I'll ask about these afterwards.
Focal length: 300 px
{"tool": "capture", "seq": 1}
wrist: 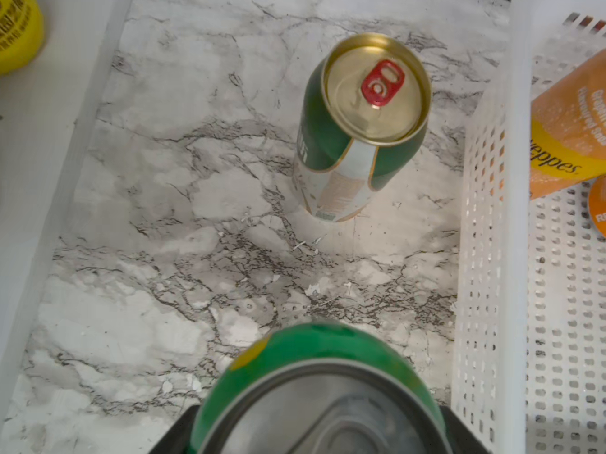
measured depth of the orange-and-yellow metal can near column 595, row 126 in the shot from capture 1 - 166 millimetres
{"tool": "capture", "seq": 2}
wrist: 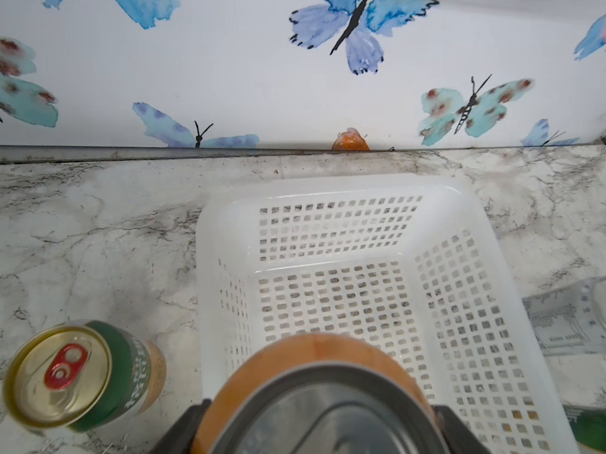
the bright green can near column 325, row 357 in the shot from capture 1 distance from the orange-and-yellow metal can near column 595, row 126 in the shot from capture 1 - 204 millimetres
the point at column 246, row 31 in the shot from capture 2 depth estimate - 292 millimetres
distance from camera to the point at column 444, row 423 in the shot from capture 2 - 66 millimetres
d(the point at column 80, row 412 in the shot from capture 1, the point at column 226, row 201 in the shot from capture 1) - 165 millimetres
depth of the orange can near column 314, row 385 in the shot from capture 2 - 64 millimetres
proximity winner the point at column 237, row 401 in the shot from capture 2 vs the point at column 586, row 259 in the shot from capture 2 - the point at column 237, row 401 in the shot from capture 2
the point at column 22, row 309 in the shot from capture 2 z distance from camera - 286 millimetres
